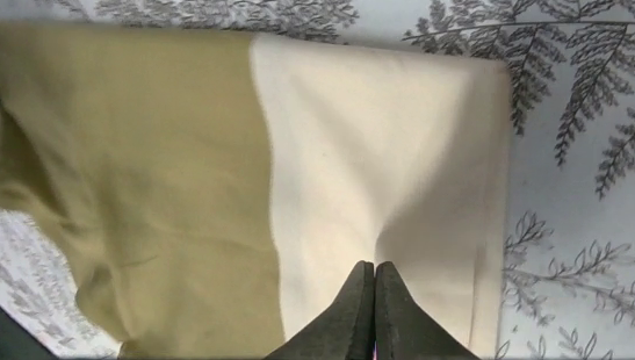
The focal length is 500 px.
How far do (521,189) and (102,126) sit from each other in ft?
0.570

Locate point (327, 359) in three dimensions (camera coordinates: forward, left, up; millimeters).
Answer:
(76, -2, -28)

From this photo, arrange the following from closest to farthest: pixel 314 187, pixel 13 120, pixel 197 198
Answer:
pixel 314 187, pixel 197 198, pixel 13 120

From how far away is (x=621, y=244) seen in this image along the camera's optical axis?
0.389 ft

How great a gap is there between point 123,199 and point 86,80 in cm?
5.2

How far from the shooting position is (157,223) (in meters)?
0.227

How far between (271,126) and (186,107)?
38mm

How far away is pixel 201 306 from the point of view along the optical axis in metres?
0.230

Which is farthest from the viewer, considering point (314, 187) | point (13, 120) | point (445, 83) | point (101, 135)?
point (13, 120)

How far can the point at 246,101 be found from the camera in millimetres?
174

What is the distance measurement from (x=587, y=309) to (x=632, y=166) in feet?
0.140

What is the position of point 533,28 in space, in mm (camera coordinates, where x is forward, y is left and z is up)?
(116, -51, 36)

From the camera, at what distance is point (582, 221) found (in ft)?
0.403

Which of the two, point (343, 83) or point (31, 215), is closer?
point (343, 83)

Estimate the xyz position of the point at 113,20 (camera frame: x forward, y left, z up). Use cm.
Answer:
(20.4, 7.6, 6.0)

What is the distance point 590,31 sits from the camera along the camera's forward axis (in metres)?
0.109

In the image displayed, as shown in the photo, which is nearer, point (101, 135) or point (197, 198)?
point (197, 198)

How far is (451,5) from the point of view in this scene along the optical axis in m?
0.126

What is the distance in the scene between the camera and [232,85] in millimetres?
175

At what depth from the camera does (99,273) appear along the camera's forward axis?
0.271 metres

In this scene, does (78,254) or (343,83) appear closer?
(343,83)

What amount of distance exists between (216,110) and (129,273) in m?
0.112

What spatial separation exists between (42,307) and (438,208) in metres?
0.305
